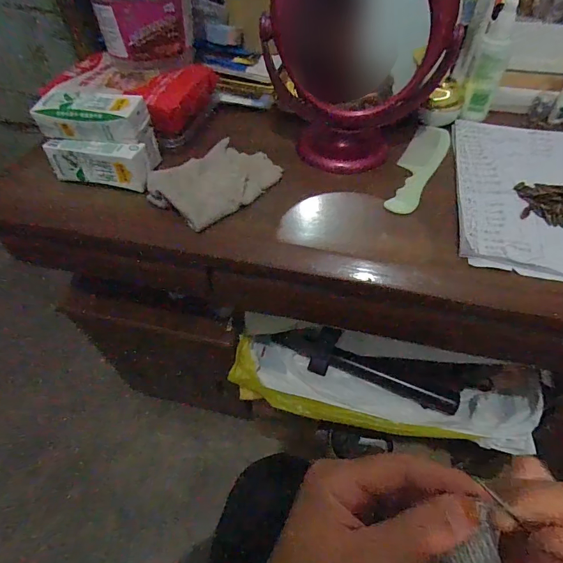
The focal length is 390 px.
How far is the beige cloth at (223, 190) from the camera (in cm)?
47.1
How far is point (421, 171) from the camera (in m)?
0.51
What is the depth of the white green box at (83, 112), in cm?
46.3
